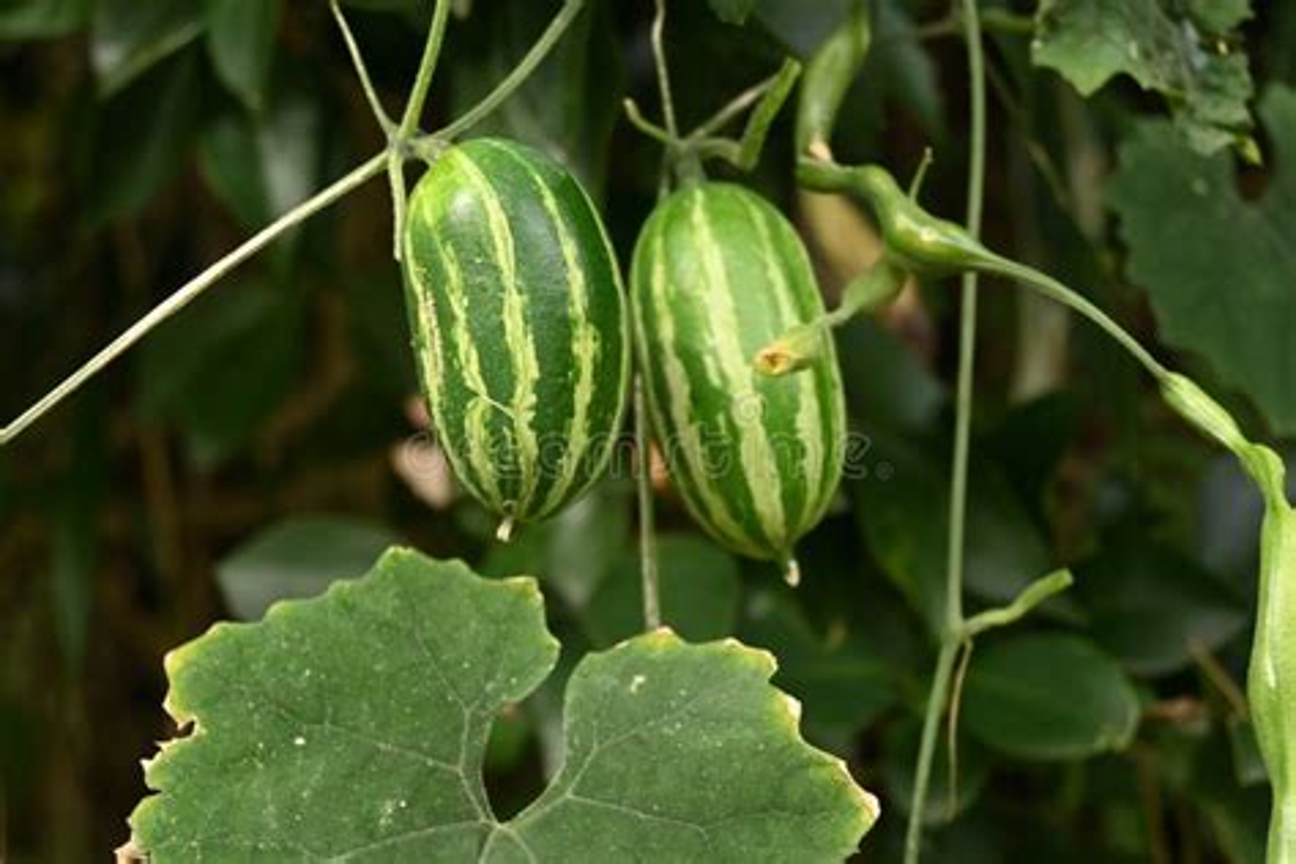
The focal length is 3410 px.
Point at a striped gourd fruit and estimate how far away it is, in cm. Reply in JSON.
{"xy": [515, 326], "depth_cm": 55.5}
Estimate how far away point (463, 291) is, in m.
0.56
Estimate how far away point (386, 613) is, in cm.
57.4
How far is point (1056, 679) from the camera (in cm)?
70.0
